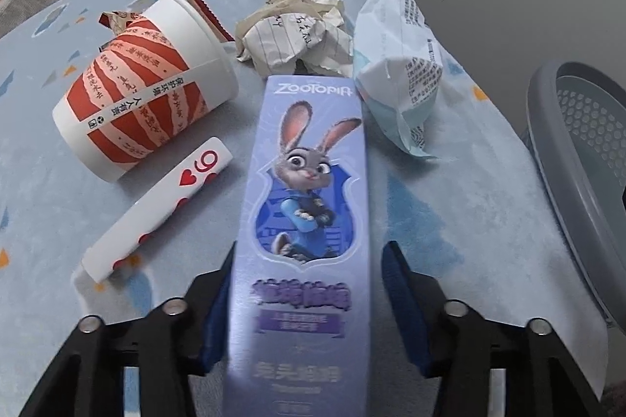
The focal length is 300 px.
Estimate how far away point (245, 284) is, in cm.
8.8
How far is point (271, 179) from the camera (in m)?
0.105
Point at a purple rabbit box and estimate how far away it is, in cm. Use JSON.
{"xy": [295, 391], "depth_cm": 7.2}
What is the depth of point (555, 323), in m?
0.105
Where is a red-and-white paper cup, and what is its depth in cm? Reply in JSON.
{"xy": [165, 71], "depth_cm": 10.9}
